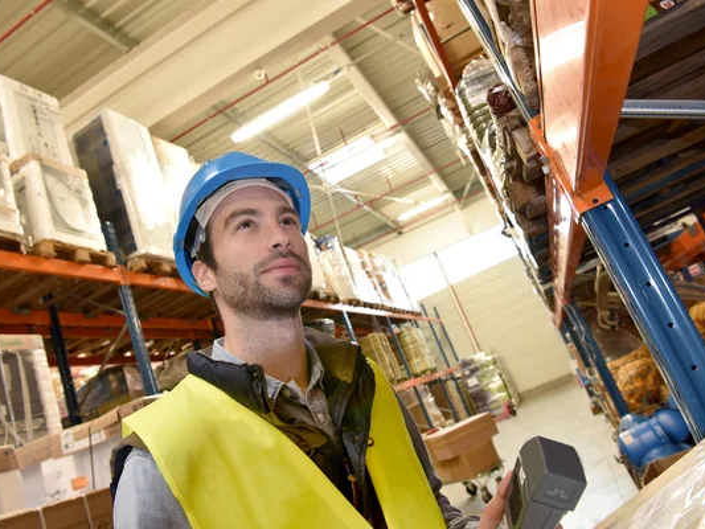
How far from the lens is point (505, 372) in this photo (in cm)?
1641

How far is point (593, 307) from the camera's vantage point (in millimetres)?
8698

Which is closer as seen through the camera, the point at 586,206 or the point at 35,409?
the point at 586,206

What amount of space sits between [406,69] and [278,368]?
32.4 ft

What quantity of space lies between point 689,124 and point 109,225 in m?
4.48

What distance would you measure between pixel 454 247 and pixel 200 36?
479 inches

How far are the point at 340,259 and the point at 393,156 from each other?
18.6 feet

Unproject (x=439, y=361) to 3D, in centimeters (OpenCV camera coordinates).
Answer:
(267, 298, 1730)

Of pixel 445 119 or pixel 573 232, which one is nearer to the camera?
pixel 573 232

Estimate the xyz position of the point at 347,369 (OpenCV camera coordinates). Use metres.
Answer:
(-0.02, 0.33, 1.73)

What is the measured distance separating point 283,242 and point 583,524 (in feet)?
13.0

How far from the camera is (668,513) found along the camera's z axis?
649 millimetres

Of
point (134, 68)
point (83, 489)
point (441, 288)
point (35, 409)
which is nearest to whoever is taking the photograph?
point (83, 489)

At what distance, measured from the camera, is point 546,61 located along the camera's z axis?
1.60 meters

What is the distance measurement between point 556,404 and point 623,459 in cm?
759

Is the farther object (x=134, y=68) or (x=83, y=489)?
(x=134, y=68)

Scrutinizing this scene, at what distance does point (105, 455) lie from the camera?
3.43 meters

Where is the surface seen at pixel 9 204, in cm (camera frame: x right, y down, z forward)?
(-241, -42, 388)

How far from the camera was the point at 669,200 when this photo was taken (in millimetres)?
4881

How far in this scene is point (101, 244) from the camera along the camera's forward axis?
4.60 m

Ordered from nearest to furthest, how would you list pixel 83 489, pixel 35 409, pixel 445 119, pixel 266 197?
pixel 266 197 < pixel 83 489 < pixel 35 409 < pixel 445 119

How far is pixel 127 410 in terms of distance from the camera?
3310 mm

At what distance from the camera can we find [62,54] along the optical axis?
23.4 ft
